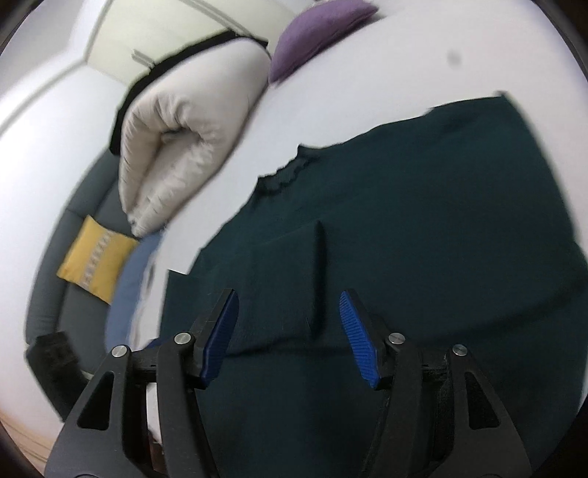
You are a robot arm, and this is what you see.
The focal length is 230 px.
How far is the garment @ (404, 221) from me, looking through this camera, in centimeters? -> 14.3 centimeters
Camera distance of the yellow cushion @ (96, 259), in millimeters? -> 849 millimeters
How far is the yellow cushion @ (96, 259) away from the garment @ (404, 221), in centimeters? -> 128.7 centimeters
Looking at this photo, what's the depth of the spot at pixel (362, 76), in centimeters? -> 27.5 centimeters
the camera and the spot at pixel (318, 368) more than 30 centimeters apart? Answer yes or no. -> No
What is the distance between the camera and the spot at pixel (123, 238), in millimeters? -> 1039 millimeters
